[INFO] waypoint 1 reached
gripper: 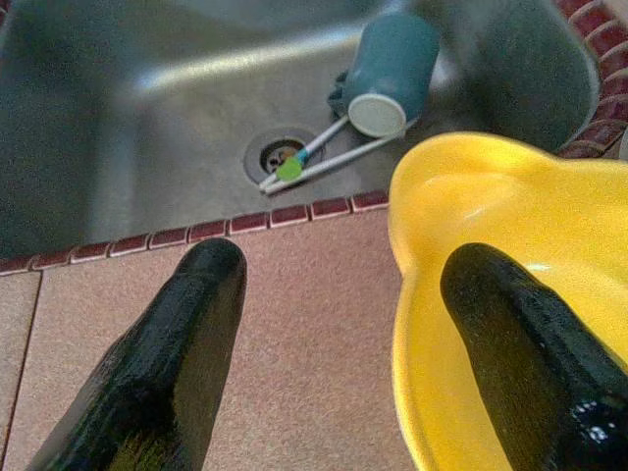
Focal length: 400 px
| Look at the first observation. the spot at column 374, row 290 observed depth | 161 mm. |
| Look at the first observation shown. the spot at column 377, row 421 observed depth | 140 mm. |
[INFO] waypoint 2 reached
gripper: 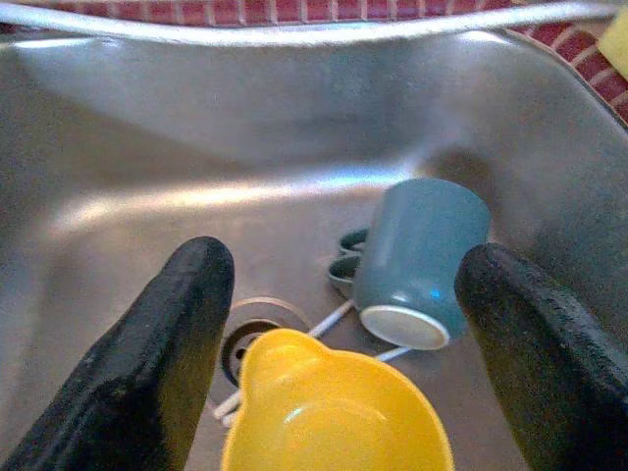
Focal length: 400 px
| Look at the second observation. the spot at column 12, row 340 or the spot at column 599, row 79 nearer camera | The spot at column 599, row 79. |
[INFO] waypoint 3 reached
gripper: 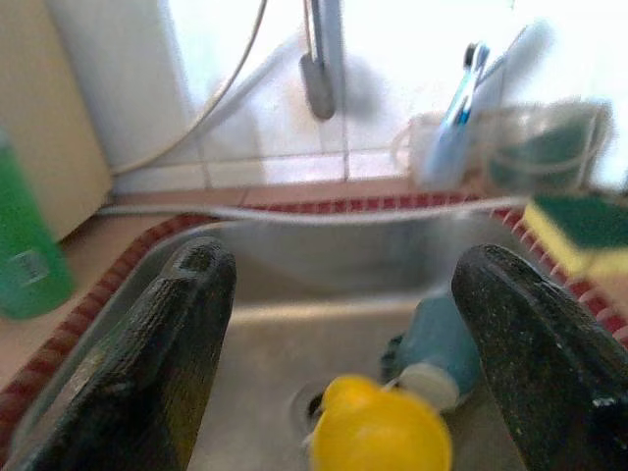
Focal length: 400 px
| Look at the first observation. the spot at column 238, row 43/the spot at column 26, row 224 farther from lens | The spot at column 238, row 43. |
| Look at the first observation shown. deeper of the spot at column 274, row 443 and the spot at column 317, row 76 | The spot at column 317, row 76. |
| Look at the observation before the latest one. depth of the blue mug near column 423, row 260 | 229 mm. |
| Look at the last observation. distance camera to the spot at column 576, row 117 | 388 mm. |
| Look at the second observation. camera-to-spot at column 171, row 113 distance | 264 mm. |
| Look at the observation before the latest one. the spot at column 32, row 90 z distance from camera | 235 mm. |
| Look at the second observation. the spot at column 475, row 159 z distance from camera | 300 mm. |
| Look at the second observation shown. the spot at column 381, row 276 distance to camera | 240 mm. |
